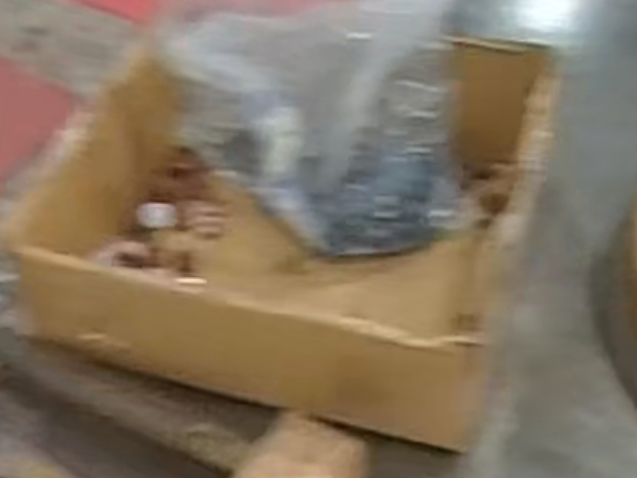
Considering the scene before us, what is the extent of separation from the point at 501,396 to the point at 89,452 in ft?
0.907

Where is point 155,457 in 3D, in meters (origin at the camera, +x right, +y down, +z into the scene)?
(-0.105, 0.140, 0.742)

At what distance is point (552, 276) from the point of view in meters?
0.862

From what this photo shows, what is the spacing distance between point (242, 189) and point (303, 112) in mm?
115

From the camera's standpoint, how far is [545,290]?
858 millimetres

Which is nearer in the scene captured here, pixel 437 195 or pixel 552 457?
pixel 552 457

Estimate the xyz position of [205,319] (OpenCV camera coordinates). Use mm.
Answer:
(-72, 52, 742)

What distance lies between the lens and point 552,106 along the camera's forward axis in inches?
31.38

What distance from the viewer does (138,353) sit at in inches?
29.59

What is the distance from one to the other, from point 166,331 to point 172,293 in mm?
26

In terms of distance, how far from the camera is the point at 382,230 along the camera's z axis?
844 millimetres

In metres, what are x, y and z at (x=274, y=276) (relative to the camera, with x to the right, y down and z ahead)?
(-0.032, 0.028, 0.865)

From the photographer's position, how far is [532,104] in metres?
0.804

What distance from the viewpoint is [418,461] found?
744mm

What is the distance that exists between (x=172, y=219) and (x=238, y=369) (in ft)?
0.616

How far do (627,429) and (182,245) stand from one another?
13.91 inches

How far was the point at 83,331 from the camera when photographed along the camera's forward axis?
2.467 ft

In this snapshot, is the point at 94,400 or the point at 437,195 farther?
the point at 437,195

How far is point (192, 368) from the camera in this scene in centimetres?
74.9

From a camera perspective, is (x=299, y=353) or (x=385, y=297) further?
(x=385, y=297)
